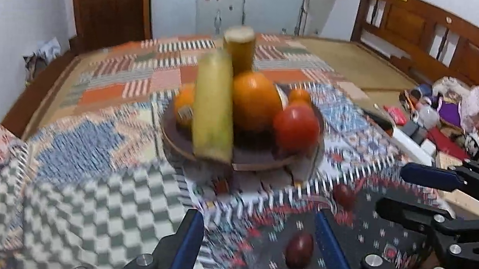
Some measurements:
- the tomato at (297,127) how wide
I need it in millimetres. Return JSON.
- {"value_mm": 44}
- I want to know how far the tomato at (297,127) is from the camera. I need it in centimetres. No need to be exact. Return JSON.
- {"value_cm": 21}
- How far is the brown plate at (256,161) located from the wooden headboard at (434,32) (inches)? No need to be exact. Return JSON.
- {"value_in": 56}
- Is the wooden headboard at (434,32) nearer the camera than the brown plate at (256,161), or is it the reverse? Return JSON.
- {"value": "brown plate"}
